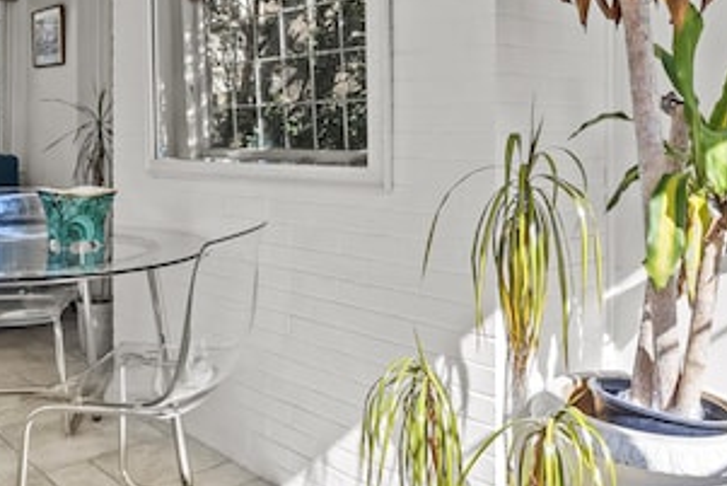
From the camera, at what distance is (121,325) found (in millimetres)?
3114

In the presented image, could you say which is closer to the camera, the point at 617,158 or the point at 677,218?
the point at 677,218

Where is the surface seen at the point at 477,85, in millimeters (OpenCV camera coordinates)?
(259, -365, 1875)

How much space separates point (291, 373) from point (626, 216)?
1031 mm

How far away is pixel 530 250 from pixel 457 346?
1.32 ft

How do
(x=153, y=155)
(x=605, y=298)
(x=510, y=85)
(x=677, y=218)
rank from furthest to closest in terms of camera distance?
(x=153, y=155)
(x=605, y=298)
(x=510, y=85)
(x=677, y=218)

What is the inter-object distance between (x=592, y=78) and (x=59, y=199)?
1.44 m

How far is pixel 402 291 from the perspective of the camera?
2.09 meters

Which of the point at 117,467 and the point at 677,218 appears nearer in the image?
the point at 677,218

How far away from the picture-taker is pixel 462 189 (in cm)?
192

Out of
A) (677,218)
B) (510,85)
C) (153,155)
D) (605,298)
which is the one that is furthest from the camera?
(153,155)

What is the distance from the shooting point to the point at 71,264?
6.64 feet

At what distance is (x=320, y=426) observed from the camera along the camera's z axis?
2343mm

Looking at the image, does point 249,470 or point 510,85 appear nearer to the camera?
point 510,85

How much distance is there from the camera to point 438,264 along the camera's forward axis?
2002 mm

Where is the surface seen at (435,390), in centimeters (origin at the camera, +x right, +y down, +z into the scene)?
(14, 29, 169)

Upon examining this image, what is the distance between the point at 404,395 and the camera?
174 cm

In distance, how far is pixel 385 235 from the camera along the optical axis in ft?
6.95

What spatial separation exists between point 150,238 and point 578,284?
1.27m

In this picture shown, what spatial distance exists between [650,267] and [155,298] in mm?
1517

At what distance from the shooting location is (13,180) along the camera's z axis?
494 cm

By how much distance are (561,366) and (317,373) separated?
666 mm

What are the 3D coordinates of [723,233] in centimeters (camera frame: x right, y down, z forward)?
(69, -3, 164)
